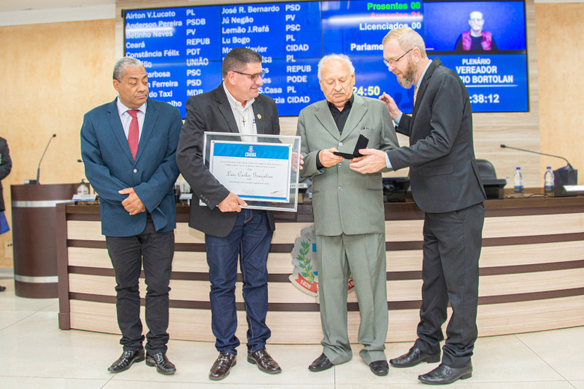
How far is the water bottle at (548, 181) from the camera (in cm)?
423.0
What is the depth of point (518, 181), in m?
4.391
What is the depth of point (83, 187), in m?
3.957
